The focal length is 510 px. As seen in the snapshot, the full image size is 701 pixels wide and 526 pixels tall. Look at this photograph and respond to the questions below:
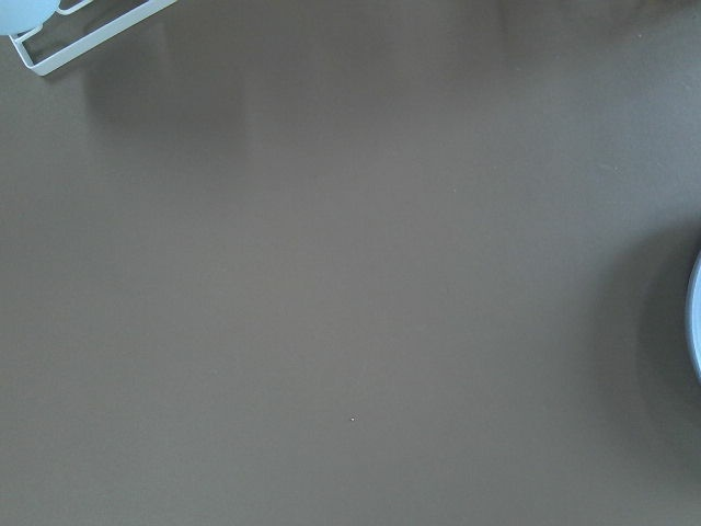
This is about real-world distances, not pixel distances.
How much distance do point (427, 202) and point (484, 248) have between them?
0.183 feet

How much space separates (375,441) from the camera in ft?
1.256

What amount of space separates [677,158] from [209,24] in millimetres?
376

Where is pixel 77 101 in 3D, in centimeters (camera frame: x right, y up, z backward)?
(-21.1, 12.7, -39.1)

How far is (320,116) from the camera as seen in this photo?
0.392m

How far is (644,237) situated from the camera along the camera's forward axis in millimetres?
390

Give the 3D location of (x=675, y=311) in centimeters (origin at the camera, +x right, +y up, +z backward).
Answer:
(24.8, -3.5, -38.8)

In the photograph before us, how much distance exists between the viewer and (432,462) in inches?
15.07

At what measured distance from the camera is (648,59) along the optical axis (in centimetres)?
39.5

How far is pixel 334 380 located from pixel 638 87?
0.326 meters

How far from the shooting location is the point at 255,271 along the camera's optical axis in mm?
387

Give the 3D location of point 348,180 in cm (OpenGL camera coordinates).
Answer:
(-0.2, 6.6, -39.0)

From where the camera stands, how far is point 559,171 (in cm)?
39.1

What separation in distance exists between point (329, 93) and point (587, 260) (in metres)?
0.235

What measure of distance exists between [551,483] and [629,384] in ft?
0.314

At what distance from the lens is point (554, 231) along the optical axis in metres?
0.390

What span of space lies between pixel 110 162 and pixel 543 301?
347 mm

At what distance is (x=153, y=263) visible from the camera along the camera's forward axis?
0.387 m
